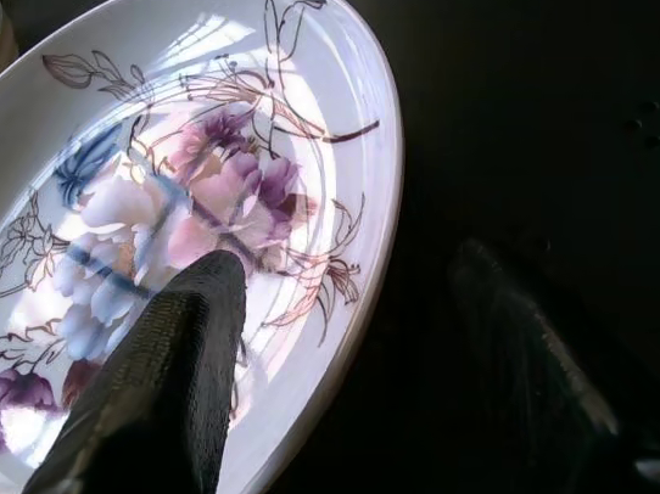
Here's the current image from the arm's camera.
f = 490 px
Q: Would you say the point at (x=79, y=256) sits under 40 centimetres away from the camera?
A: yep
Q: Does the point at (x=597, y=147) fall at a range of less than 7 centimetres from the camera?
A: nope
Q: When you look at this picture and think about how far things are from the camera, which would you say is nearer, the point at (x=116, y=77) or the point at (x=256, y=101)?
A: point at (x=256, y=101)
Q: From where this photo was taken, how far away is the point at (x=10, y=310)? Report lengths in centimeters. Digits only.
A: 18.0
